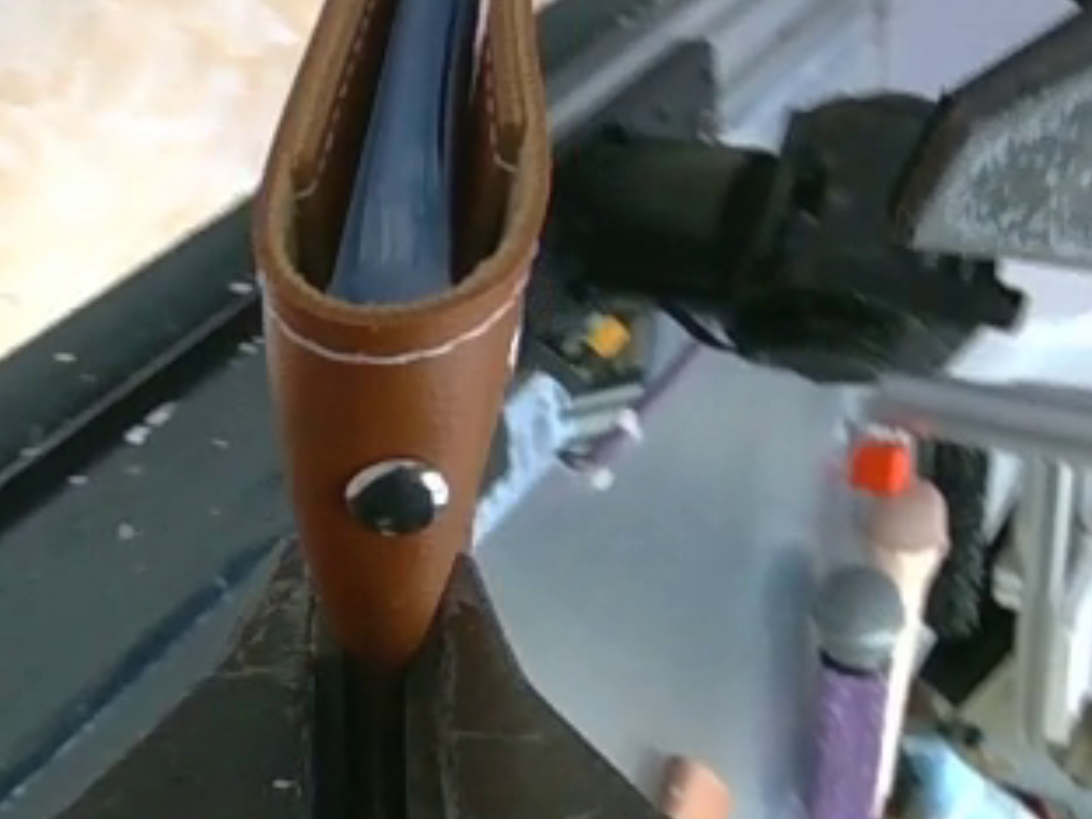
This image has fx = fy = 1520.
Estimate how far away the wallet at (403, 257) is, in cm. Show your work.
Real size ≈ 1.7 cm
Endpoints: (254, 225), (524, 284)
Size in pixels = √((524 − 254)² + (284 − 225)²) = 276 px
Depth = focal length × real size / size in pixels = 1520 × 1.7 / 276 = 9.4 cm
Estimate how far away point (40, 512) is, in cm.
37.1
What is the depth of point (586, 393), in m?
0.586
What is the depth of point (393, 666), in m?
0.108
